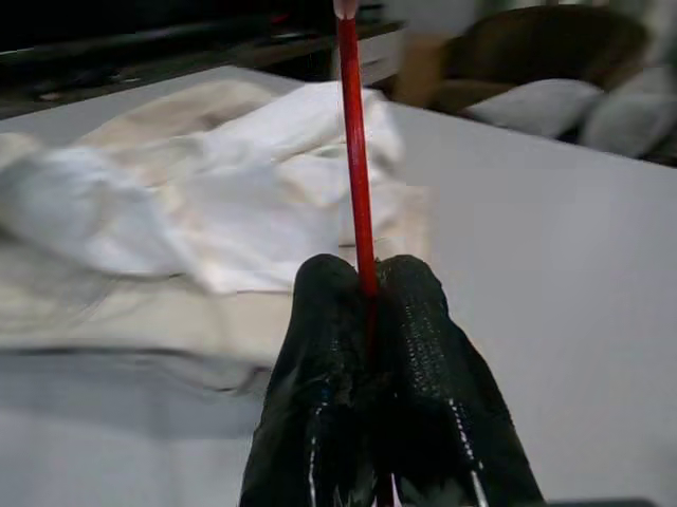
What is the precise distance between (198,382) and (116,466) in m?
0.051

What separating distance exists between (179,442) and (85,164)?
0.523 feet

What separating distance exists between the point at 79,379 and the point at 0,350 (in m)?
0.050

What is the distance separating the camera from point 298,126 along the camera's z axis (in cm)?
32.1

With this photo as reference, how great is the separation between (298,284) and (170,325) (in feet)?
0.507

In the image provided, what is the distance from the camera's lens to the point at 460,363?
62 millimetres

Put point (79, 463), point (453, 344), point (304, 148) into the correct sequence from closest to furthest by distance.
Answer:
point (453, 344), point (79, 463), point (304, 148)

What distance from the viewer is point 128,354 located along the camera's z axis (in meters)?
0.238

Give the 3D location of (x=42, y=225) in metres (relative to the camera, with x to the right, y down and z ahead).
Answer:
(-0.165, -0.012, 0.238)

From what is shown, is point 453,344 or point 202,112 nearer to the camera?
point 453,344

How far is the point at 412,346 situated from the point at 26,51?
114.2 cm

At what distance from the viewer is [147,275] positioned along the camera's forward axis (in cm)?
24.0

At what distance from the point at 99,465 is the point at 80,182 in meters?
0.148

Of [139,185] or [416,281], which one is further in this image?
[139,185]

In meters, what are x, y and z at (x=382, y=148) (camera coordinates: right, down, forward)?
(0.036, -0.085, 0.372)

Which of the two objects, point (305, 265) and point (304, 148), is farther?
point (304, 148)

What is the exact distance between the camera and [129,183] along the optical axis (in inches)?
9.76

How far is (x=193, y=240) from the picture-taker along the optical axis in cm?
24.6

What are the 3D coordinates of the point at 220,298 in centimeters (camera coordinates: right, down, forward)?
(-6.5, 2.8, 23.4)

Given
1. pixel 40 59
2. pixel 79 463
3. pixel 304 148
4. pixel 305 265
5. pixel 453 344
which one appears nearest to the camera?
pixel 453 344

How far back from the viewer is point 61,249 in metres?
0.238

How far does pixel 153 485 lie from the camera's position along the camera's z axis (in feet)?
0.618

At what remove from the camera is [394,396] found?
6.1cm
